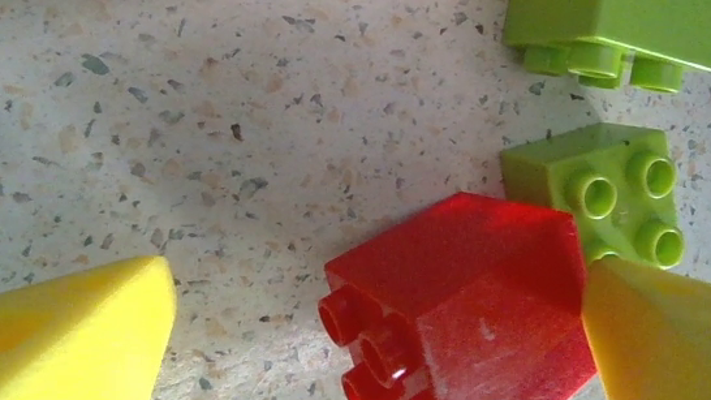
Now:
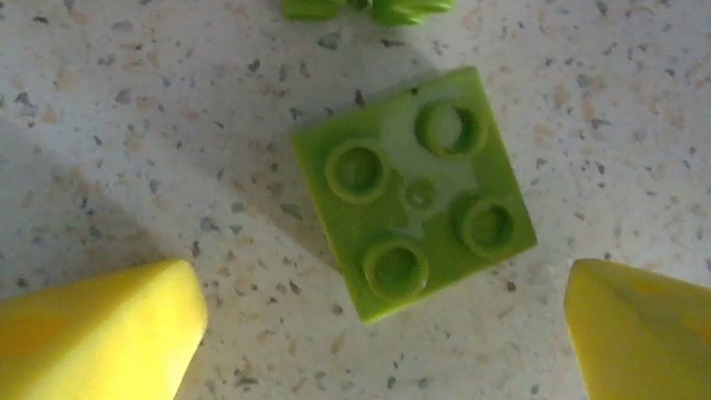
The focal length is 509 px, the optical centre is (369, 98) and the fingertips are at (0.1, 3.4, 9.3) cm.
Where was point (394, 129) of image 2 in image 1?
[613, 169]
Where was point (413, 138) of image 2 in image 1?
[623, 177]
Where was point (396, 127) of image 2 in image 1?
[614, 167]
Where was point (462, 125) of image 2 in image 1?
[654, 172]
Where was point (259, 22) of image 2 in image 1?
[492, 66]
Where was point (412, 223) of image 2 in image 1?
[614, 236]
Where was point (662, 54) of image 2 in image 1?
out of view
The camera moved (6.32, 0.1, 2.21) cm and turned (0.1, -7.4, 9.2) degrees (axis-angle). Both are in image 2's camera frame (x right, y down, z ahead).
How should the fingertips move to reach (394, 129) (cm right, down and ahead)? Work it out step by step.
In image 1: (613, 169)
Lens distortion: small
Corrected for the turn = (613, 169) rotated by (-0.1, 7.4, -9.2) degrees = (709, 127)
Parallax in x = 709 - 394 = 315 px
Pixels from centre = 709 - 369 = 340 px
Depth = (focal length · move right - pixels from centre · move ahead) / parallax = (509 · 6.32 - 340 · 2.21) / 315 = (3216.88 - 751.4) / 315 = 2465.48 / 315 = 7.8 cm
Right of the camera = (x - centre x) · depth / focal length = (394 - 369) · 7.8 / 509 = 0.4 cm
Down from the camera = (y - centre y) · depth / focal length = (129 - 98) · 7.8 / 509 = 0.5 cm
Offset = (right, down, depth) - fingertips = (0.4, 0.5, 7.8) - (0.1, 3.4, 9.3) = (0.3, -2.9, -1.5) cm
Between the fingers? no
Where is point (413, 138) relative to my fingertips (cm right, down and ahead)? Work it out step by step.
In image 1: (623, 177)
Lens distortion: small
Corrected for the turn = (623, 177) rotated by (-0.1, 7.4, -9.2) degrees = (722, 134)
Parallax in x = 722 - 413 = 309 px
Pixels from centre = 722 - 369 = 353 px
Depth = (focal length · move right - pixels from centre · move ahead) / parallax = (509 · 6.32 - 353 · 2.21) / 309 = (3216.88 - 780.13) / 309 = 2436.75 / 309 = 7.9 cm
Right of the camera = (x - centre x) · depth / focal length = (413 - 369) · 7.9 / 509 = 0.7 cm
Down from the camera = (y - centre y) · depth / focal length = (138 - 98) · 7.9 / 509 = 0.6 cm
Offset = (right, down, depth) - fingertips = (0.7, 0.6, 7.9) - (0.1, 3.4, 9.3) = (0.6, -2.8, -1.4) cm
Between the fingers? no
